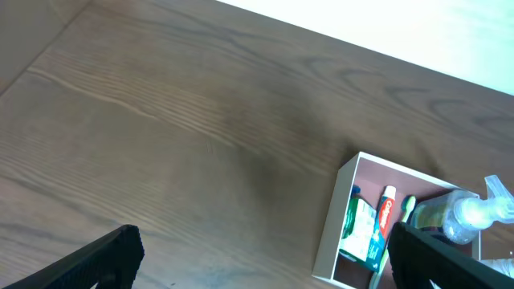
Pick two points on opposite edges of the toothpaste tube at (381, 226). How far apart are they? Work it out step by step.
Real size ≈ 14.6 cm
Opposite edges: (370, 269), (392, 186)
Apparent size = √((392 - 370)² + (269 - 186)²) = 86 px
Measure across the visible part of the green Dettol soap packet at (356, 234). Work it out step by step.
Real size ≈ 9.2 cm
Opposite edges: (350, 259), (365, 201)
Apparent size = √((365 - 350)² + (259 - 201)²) = 60 px
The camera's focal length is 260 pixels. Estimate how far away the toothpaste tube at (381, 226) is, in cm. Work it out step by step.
Depth = focal length × real size / apparent size = 260 × 14.6 / 86 = 44.1 cm
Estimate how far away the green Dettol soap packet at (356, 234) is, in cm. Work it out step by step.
Depth = focal length × real size / apparent size = 260 × 9.2 / 60 = 39.9 cm
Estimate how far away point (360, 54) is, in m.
0.603
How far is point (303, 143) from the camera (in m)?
0.500
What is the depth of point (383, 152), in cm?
50.7
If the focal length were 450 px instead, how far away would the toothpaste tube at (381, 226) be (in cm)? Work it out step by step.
Depth = focal length × real size / apparent size = 450 × 14.6 / 86 = 76.4 cm
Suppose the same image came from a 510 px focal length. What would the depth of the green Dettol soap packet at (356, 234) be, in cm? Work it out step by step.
Depth = focal length × real size / apparent size = 510 × 9.2 / 60 = 78.2 cm
